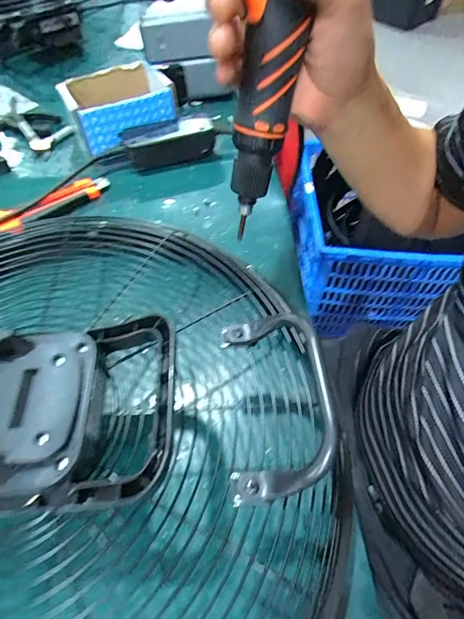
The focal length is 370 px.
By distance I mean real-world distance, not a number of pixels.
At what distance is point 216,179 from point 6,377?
359 millimetres

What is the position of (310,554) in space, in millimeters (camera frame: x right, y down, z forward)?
(55, 172, 256)

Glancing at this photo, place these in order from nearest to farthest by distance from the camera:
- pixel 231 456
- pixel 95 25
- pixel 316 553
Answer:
1. pixel 316 553
2. pixel 231 456
3. pixel 95 25

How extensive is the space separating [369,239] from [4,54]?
83.9 centimetres

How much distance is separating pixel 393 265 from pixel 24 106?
816mm

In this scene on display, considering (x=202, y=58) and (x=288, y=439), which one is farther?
(x=202, y=58)

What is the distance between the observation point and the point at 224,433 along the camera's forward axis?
309 millimetres

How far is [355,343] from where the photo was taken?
49.2 cm

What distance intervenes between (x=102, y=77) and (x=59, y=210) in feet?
0.76

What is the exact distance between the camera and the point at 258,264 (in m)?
0.40

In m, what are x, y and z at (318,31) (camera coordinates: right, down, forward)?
(0.054, -0.174, 0.229)

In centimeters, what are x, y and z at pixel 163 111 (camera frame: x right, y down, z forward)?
(-9.2, -26.6, 49.3)

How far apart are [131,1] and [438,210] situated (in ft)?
2.74

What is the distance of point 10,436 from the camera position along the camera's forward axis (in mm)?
196

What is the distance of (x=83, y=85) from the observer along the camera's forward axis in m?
0.53

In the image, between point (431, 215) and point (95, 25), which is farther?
point (95, 25)

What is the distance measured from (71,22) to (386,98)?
28.18 inches

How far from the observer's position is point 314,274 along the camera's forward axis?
93.2cm

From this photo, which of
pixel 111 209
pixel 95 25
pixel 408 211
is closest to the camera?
pixel 408 211

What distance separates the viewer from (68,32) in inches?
28.39

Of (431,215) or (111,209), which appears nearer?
(431,215)

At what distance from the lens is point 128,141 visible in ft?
1.50

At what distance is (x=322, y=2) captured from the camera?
213mm
